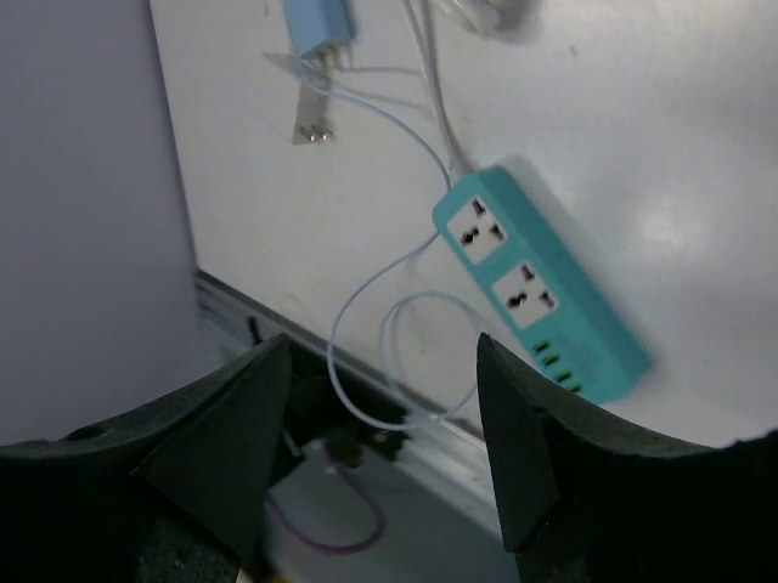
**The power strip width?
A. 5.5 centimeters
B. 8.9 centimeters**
A

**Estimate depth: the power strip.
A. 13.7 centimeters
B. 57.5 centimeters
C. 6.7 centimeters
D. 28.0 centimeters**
D

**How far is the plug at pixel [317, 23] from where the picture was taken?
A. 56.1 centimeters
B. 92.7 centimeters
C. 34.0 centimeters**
C

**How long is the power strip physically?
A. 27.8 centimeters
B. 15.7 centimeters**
B

